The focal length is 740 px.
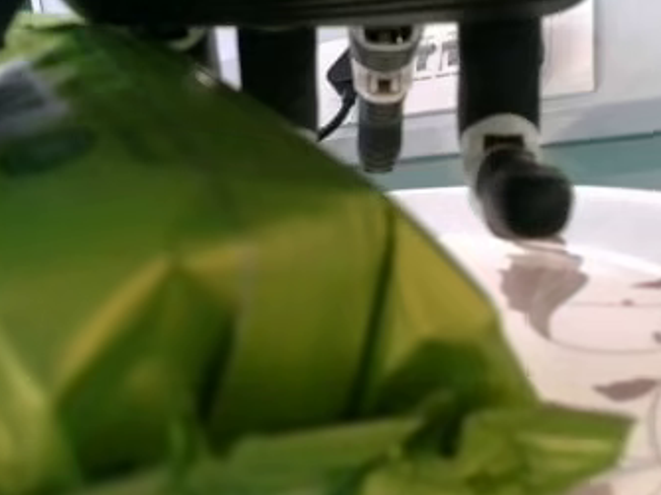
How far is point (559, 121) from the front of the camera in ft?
1.448

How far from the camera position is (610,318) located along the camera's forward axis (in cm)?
14.1

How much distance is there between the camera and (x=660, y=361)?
4.60 inches

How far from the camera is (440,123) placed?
482 millimetres

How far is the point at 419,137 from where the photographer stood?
1.623 ft

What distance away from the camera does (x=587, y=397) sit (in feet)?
0.362

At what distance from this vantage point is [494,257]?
200 millimetres
